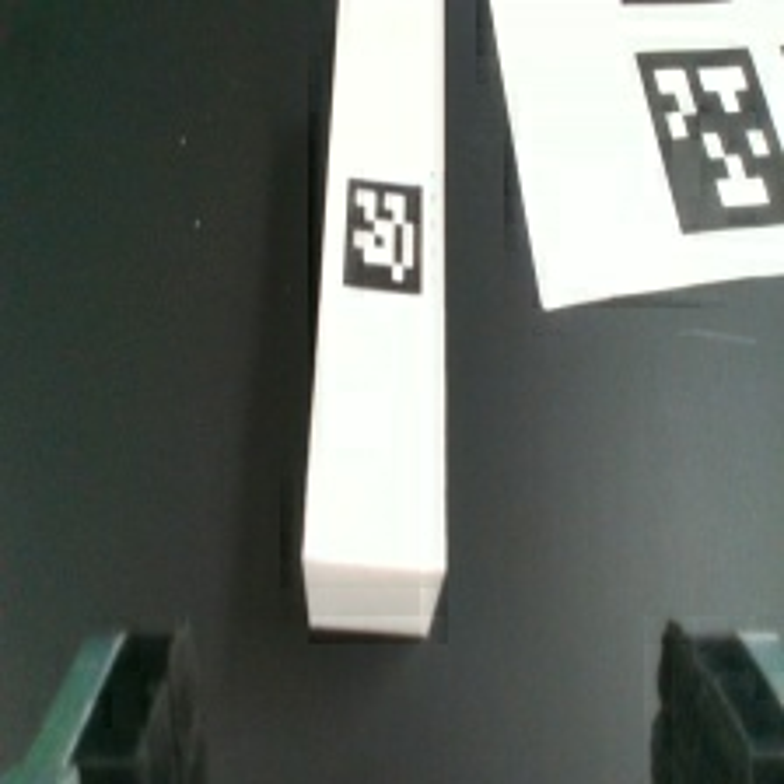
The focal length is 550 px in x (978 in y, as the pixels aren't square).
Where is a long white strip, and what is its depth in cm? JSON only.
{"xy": [372, 551], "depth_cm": 11.4}
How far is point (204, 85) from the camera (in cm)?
18.8
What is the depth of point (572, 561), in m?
0.151
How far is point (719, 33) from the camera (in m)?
0.214
